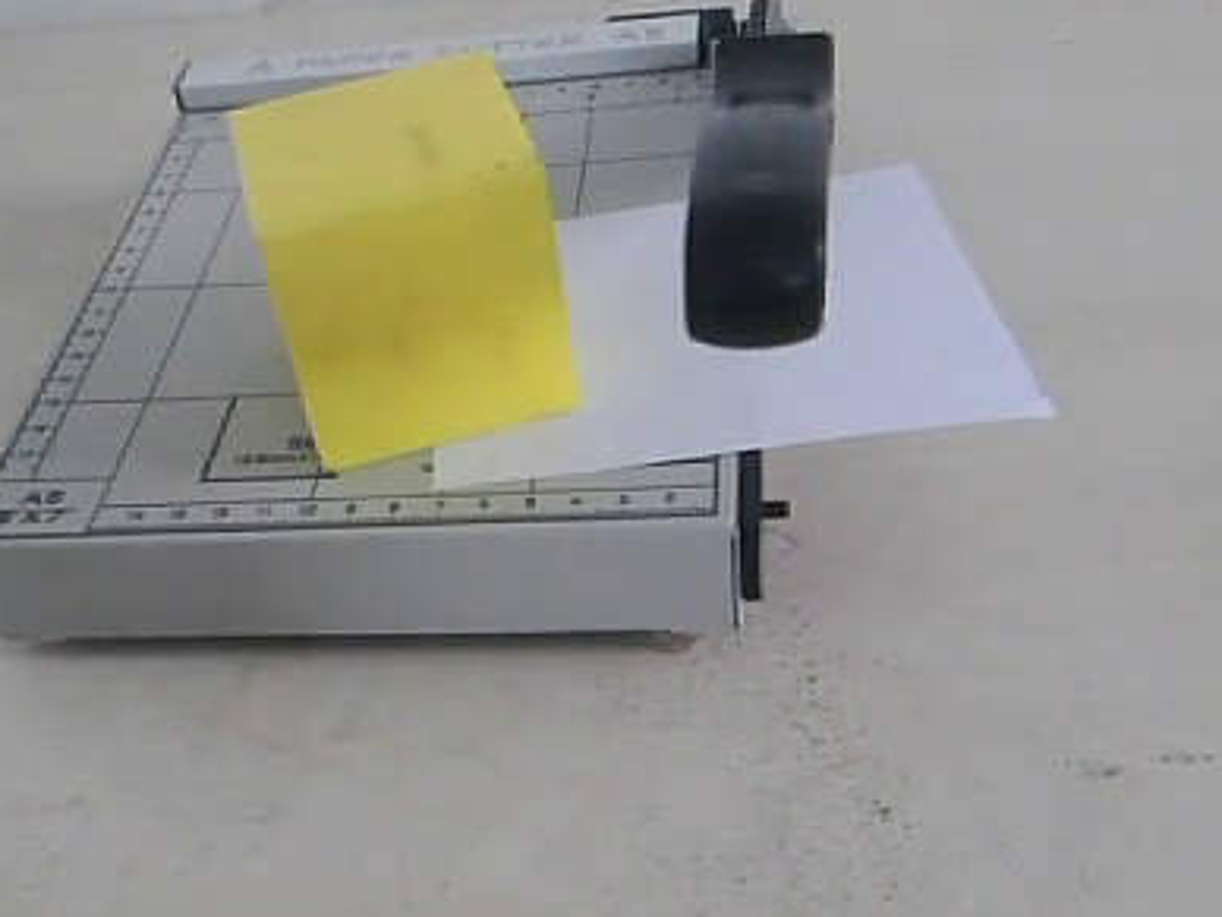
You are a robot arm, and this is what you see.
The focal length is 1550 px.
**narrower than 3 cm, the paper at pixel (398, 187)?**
Nope.

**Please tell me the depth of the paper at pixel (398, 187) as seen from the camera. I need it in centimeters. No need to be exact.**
31

